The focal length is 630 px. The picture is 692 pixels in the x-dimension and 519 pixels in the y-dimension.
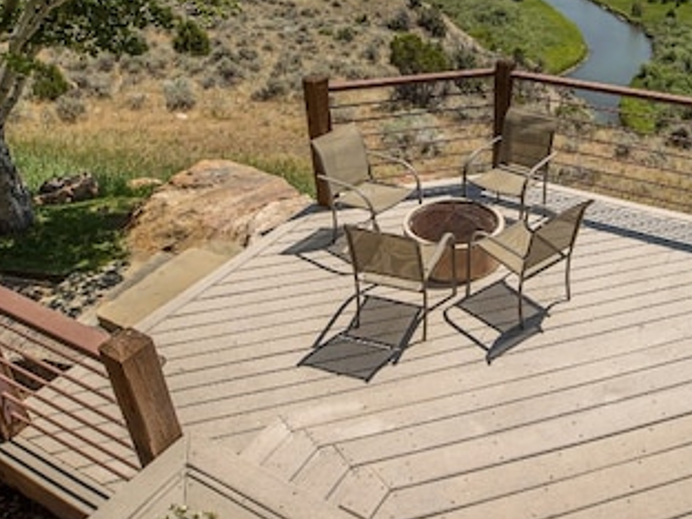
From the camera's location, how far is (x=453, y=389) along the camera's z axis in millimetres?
3725

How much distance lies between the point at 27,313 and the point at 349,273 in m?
2.37

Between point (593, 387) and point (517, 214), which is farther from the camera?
point (517, 214)

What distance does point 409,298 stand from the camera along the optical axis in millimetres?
4696

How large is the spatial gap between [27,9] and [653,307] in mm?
7663

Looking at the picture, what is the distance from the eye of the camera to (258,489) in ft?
10.4

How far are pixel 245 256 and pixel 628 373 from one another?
10.4 ft

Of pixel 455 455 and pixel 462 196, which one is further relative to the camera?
pixel 462 196

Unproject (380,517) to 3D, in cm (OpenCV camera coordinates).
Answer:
(18, 115, 299)

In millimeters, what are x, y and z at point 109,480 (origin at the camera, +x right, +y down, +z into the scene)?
(-1205, 1155, 3843)

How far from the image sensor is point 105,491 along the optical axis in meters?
3.77

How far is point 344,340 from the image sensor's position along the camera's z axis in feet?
14.2

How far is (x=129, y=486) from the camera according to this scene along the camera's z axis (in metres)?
3.26

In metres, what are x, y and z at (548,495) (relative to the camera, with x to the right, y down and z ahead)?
(0.96, 1.09, 2.93)

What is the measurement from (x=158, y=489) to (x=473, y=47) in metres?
27.9

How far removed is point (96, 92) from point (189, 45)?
4902 mm

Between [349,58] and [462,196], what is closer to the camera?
[462,196]

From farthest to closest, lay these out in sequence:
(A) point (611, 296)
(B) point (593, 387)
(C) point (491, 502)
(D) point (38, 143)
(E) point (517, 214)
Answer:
(D) point (38, 143), (E) point (517, 214), (A) point (611, 296), (B) point (593, 387), (C) point (491, 502)

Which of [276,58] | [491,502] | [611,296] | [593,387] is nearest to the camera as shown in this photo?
[491,502]

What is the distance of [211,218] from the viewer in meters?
7.53

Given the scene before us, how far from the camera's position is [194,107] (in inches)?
673

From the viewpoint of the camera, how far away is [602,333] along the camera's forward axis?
13.3 feet

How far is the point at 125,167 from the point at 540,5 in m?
40.9
